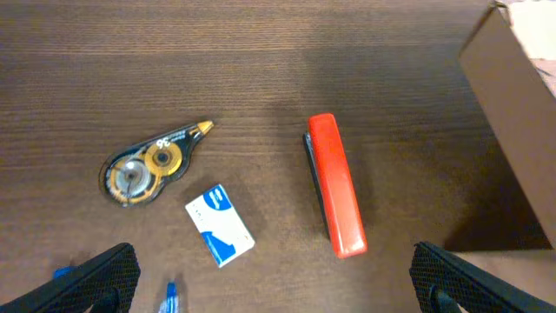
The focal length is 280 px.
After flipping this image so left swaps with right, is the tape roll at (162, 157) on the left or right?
Right
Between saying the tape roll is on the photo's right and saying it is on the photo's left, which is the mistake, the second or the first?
The first
